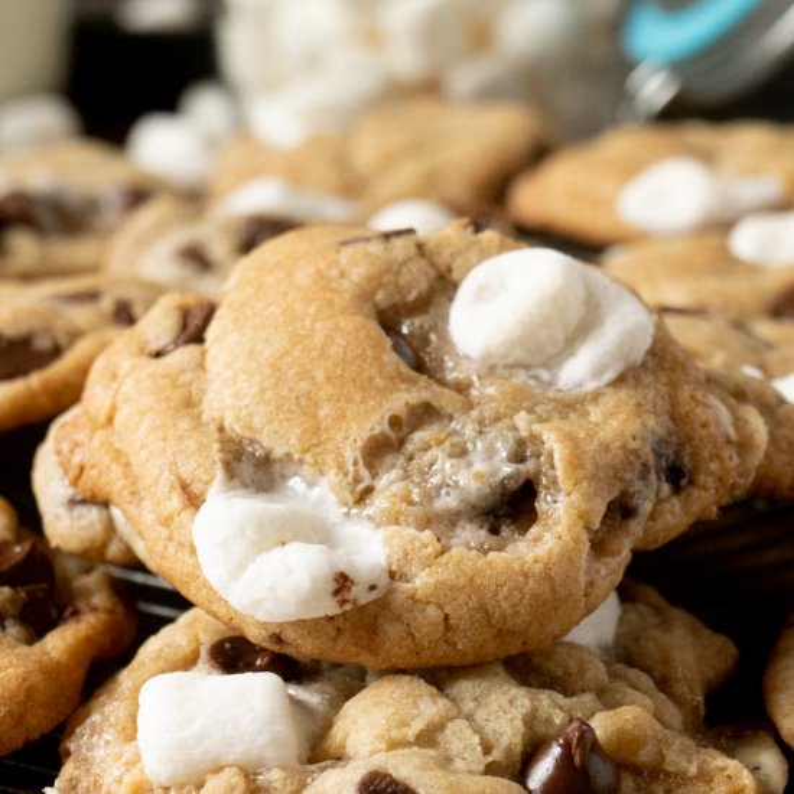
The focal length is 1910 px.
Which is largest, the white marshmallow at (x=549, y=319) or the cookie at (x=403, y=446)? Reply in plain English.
my pick is the cookie
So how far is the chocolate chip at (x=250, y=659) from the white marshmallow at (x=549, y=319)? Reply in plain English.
About 46 millimetres, straight-line.
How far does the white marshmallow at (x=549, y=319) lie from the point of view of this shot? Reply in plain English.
The white marshmallow at (x=549, y=319) sits about 197 millimetres away.
